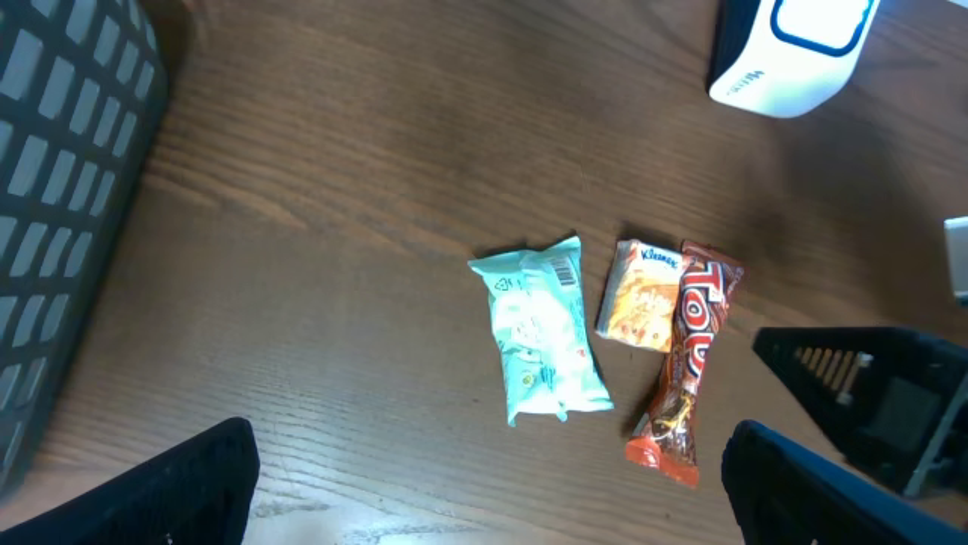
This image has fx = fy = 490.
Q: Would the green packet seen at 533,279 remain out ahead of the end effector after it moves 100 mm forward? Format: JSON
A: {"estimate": true}
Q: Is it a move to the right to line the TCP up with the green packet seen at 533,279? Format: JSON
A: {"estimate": true}
